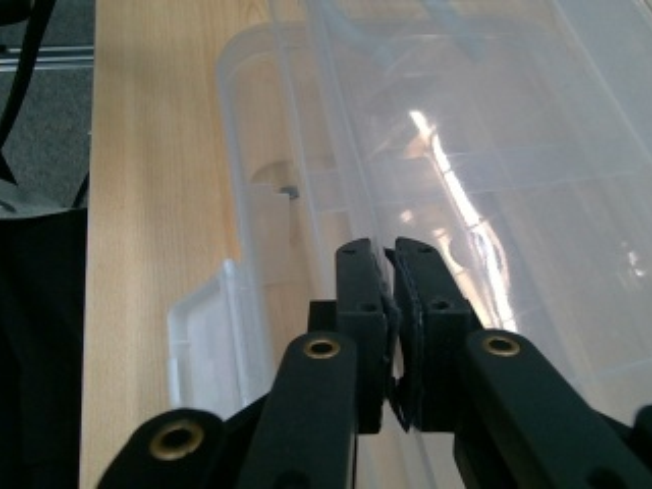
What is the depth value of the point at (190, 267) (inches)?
About 10.8 in.
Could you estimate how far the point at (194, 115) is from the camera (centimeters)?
About 33.4 cm.
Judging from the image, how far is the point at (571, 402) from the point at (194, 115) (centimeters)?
About 32.8 cm.
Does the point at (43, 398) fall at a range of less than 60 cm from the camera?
Yes.
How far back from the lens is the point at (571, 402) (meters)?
About 0.056 m.
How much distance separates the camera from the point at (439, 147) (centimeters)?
About 24.2 cm.
